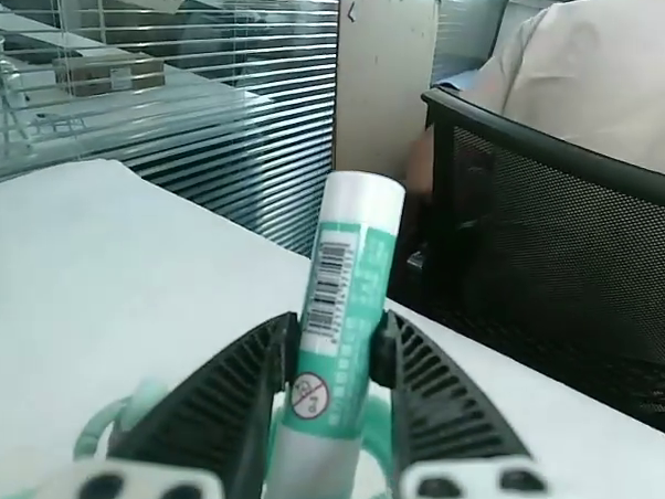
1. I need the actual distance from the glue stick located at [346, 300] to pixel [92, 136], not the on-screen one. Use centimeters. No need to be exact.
about 71 cm
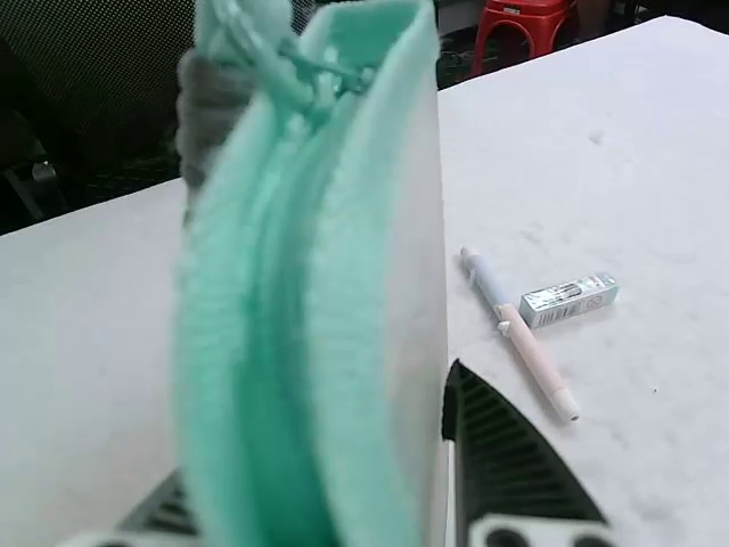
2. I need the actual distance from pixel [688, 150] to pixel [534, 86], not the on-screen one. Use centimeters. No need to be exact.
about 17 cm
